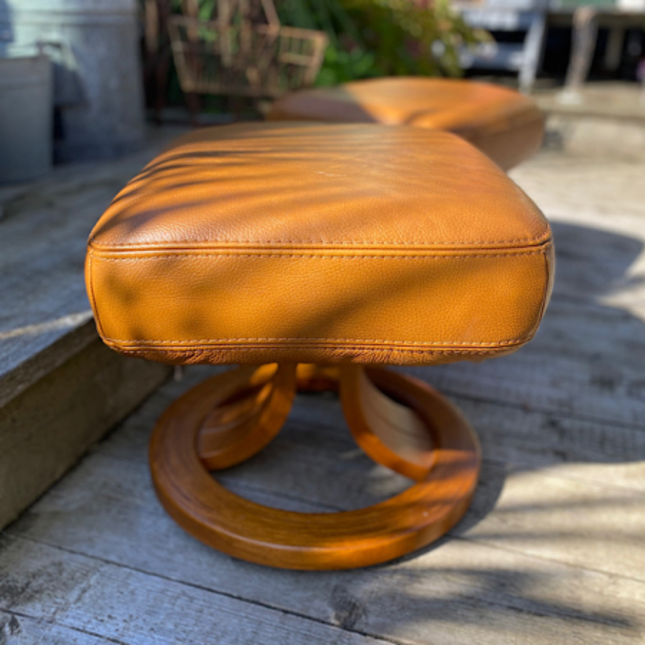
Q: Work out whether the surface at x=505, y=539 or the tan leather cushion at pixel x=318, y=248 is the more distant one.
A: The surface at x=505, y=539 lies farther out.
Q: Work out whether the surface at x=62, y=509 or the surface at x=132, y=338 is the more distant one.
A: The surface at x=62, y=509 lies farther out.
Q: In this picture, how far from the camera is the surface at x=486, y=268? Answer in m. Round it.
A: I'd say 1.03m.
